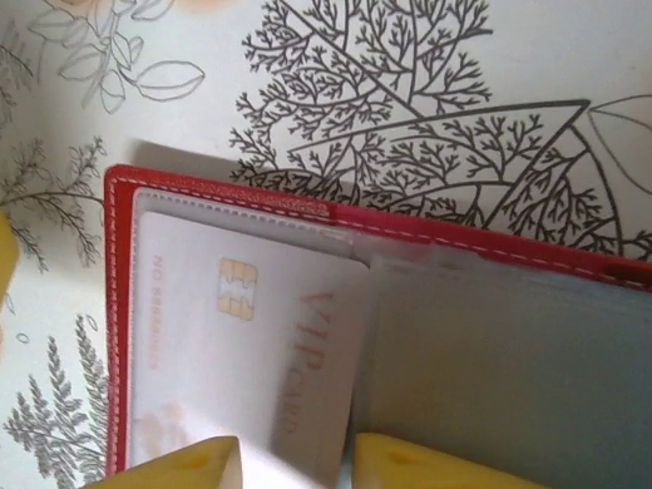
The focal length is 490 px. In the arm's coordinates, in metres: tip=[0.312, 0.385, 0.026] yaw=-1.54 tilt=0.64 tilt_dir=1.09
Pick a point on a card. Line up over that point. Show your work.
Card: at (252, 321)
Going straight down, the gripper lands at: (311, 446)
Error right in the picture ≈ -0.013 m
Error up in the picture ≈ 0.024 m
Picture right, in the arm's axes = (cos(yaw), sin(yaw)) = (cos(-1.54), sin(-1.54)) = (0.031, -1.000)
Picture up, in the arm's axes = (-sin(yaw), cos(yaw)) = (1.000, 0.031)
Move = error right × picture right + error up × picture up = -0.013 × (0.031, -1.000) + 0.024 × (1.000, 0.031) = (0.024, 0.014) m
New position = tip + move = (0.312, 0.385) + (0.024, 0.014) = (0.336, 0.399) m
Distance to move = √(0.024² + 0.014²) = 0.028 m
Lined up before moving (within 0.02 m)? 0.028 ≥ 0.02, so no
